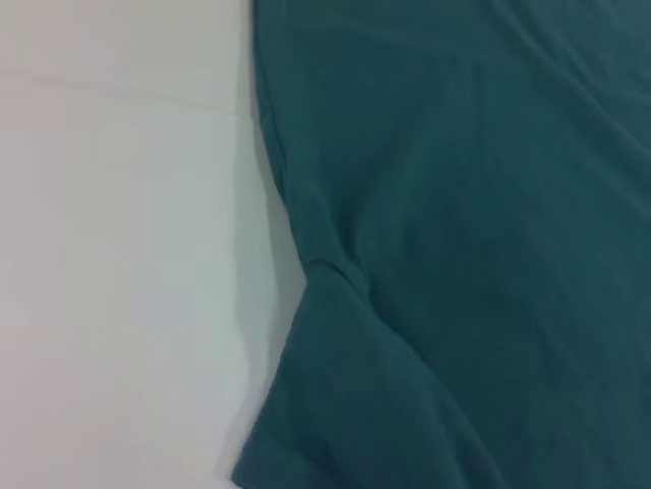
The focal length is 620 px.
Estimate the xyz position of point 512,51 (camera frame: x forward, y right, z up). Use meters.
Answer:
(0.406, 0.125, 0.128)

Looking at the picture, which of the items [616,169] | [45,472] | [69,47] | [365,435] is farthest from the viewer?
[616,169]

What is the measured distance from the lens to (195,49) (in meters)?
0.309

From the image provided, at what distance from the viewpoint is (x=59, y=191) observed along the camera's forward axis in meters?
0.239

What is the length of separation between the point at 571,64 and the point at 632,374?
23.3 centimetres

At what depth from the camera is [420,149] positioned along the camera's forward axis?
1.047ft

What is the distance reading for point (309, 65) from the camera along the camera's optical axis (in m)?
0.328

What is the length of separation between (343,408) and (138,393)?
0.071 meters

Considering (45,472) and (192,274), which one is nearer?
(45,472)

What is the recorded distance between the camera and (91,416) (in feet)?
0.650

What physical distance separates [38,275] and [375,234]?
0.449 feet

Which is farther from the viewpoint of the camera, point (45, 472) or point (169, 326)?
point (169, 326)

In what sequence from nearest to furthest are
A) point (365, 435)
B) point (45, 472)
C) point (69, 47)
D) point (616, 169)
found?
point (45, 472) → point (365, 435) → point (69, 47) → point (616, 169)

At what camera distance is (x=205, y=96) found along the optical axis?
29.3 cm

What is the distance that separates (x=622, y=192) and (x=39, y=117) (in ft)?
1.001

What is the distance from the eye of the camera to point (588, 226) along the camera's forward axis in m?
0.328

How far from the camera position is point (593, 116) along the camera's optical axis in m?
0.393

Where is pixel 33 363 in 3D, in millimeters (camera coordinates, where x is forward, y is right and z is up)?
(201, -92, -37)

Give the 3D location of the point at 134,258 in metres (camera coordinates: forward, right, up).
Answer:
(0.234, -0.069, -0.004)

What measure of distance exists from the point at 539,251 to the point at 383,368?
0.381ft

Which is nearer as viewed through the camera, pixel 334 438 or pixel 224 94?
pixel 334 438

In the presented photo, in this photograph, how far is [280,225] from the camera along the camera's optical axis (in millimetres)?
266

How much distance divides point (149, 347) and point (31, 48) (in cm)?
15.1
